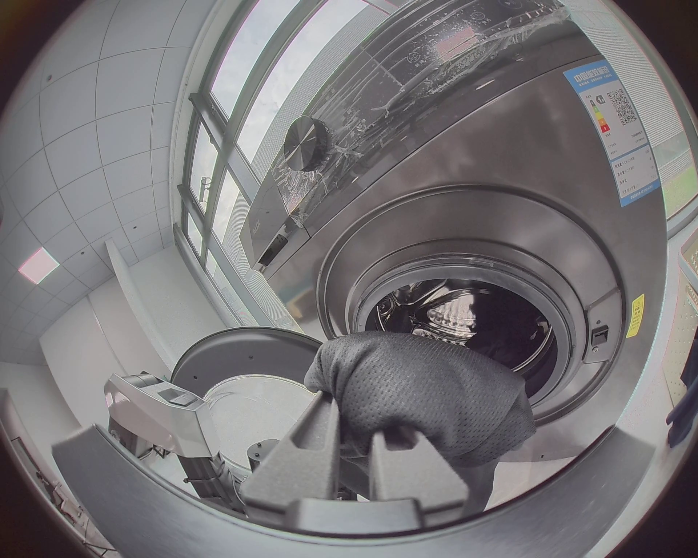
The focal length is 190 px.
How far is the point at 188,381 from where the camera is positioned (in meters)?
0.262

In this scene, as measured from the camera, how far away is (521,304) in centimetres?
37.9

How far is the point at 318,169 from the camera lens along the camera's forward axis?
0.179m

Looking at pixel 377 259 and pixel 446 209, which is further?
pixel 377 259

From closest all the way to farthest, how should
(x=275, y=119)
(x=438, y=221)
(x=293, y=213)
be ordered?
(x=438, y=221) → (x=293, y=213) → (x=275, y=119)

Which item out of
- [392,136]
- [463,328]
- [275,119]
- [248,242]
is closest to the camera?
[392,136]

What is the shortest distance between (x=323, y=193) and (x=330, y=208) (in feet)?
0.063

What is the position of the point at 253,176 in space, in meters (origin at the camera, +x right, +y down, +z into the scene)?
(-0.774, -0.826, 1.319)

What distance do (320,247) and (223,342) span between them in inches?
9.48

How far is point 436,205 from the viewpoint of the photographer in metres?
0.152

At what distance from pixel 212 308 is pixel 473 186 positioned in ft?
13.623

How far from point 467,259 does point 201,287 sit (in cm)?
416.8

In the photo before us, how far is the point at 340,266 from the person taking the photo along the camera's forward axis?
10.08 inches

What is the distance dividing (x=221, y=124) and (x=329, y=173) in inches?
77.31

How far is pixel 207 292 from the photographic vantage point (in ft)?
10.172

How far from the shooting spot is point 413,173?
14.2 cm

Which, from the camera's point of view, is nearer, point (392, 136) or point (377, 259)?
point (392, 136)

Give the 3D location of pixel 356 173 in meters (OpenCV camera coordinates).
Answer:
(0.007, -0.100, 0.166)

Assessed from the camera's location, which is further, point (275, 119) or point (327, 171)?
point (275, 119)

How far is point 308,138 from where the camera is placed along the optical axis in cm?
15.7

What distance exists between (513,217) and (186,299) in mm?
4118

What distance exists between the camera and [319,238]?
0.787 ft

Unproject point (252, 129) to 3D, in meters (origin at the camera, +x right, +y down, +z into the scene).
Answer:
(-0.746, -1.142, 1.113)
